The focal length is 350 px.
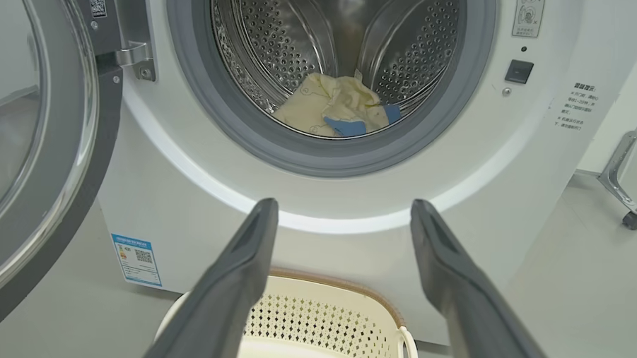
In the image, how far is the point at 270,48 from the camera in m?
0.548

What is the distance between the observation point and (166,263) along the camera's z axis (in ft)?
1.761

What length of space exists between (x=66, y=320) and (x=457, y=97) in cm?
63.7

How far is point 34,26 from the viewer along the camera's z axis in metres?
0.239

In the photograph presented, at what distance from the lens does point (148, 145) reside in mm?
415

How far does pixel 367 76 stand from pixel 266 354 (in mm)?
476

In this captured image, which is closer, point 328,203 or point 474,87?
point 474,87

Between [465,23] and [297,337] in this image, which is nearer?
[465,23]

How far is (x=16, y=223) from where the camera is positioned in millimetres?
247

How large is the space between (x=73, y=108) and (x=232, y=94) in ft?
0.571

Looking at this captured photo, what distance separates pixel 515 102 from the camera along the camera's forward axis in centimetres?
32.3

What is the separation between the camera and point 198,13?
13.59 inches

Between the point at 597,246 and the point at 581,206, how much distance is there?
185 mm

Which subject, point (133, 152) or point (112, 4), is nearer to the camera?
point (112, 4)

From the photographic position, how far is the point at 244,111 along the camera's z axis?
410 millimetres

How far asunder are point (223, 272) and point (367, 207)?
1.191ft

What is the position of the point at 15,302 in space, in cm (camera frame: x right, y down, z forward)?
(-26.2, 10.7, 31.1)

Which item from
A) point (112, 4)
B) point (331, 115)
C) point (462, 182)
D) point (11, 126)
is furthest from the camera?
point (331, 115)

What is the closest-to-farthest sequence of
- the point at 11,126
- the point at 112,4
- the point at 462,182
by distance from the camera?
1. the point at 11,126
2. the point at 112,4
3. the point at 462,182

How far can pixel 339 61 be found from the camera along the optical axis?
1.972 ft

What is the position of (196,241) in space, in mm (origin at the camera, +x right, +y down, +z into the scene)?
(-168, 86, 496)

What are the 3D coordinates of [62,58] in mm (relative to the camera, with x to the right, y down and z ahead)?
(-190, -89, 258)

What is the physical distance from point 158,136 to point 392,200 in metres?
0.289
